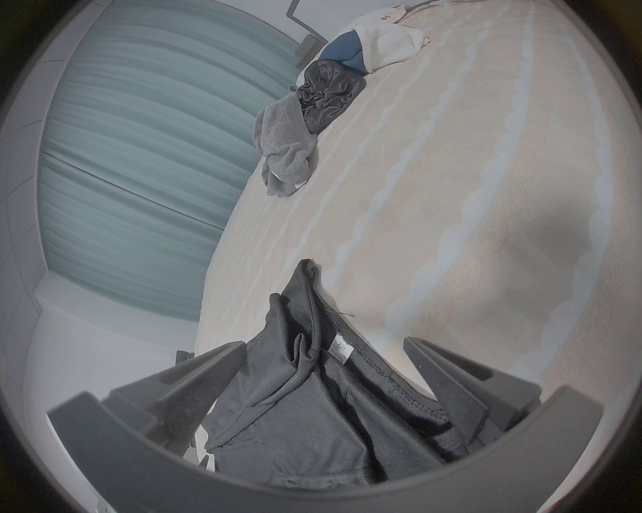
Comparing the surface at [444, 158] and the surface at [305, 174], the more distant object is the surface at [305, 174].
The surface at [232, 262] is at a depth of 21.4 inches.
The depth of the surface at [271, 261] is 11.2 inches.
